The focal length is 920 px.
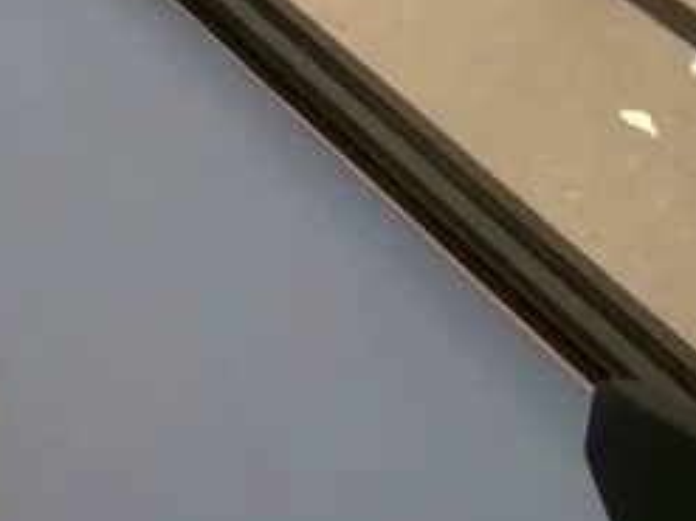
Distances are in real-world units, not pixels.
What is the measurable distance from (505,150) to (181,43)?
44.35 inches

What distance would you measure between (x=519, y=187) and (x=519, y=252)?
111.6 centimetres

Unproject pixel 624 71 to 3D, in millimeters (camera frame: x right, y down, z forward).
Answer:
(429, -300, 1533)

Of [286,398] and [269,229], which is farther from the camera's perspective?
[269,229]

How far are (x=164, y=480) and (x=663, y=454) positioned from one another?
177mm

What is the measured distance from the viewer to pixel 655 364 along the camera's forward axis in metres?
0.276

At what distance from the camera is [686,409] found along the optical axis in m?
0.102

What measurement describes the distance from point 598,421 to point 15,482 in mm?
181

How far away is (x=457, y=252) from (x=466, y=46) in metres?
1.262

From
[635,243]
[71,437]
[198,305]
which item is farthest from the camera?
[635,243]

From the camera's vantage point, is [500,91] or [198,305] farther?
[500,91]

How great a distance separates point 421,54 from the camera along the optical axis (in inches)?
58.33

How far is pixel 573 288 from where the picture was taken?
0.284m

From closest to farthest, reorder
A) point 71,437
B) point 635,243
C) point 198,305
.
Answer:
point 71,437 → point 198,305 → point 635,243

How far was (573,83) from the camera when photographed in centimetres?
150.2

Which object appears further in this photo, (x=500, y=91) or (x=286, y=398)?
(x=500, y=91)

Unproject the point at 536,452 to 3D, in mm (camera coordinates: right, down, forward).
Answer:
(52, 55, 271)

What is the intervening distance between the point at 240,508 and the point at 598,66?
1.398 m

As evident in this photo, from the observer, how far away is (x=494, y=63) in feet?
4.907

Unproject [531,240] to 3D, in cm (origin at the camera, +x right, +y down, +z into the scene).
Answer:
(5.4, -0.6, 28.8)

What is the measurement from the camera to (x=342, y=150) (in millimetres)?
310

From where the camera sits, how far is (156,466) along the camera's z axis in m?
0.250

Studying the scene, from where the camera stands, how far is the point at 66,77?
12.17 inches
